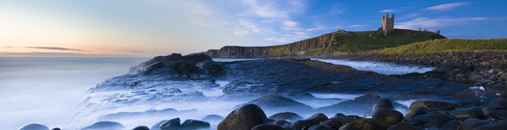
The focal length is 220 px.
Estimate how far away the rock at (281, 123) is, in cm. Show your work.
Opposite edges: (272, 123), (290, 124)
Physical size ≈ 28.5 cm
Size in pixels = √((290 - 272)² + (124 - 123)²) = 18 px
Distance from the camera = focal length · physical size / size in pixels = 220 · 28.5 / 18 = 348.3 cm
